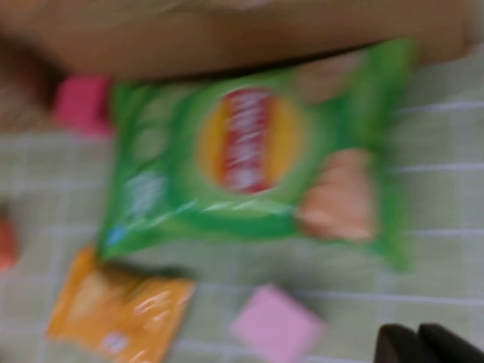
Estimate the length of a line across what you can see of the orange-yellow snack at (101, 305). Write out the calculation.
Real size ~ 8.8 cm
Endpoints: (63, 289), (174, 335)
Size in the image = sqrt((174 - 63)**2 + (335 - 289)**2) = 120 px
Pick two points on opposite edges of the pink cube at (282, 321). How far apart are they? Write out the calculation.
Real size ~ 3.6 cm
Endpoints: (258, 353), (296, 303)
Size in the image = sqrt((296 - 258)**2 + (353 - 303)**2) = 63 px
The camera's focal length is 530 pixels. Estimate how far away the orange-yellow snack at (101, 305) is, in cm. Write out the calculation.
Depth = focal length * real size / size in the image = 530 * 8.8 / 120 = 38.9 cm
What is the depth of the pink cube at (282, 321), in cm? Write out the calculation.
Depth = focal length * real size / size in the image = 530 * 3.6 / 63 = 30.3 cm
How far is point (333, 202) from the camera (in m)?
0.29
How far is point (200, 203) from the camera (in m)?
0.33
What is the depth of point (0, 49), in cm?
37.7
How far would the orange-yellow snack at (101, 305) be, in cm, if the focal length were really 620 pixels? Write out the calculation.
Depth = focal length * real size / size in the image = 620 * 8.8 / 120 = 45.5 cm
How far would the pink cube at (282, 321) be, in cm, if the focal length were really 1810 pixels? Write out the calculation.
Depth = focal length * real size / size in the image = 1810 * 3.6 / 63 = 103.4 cm
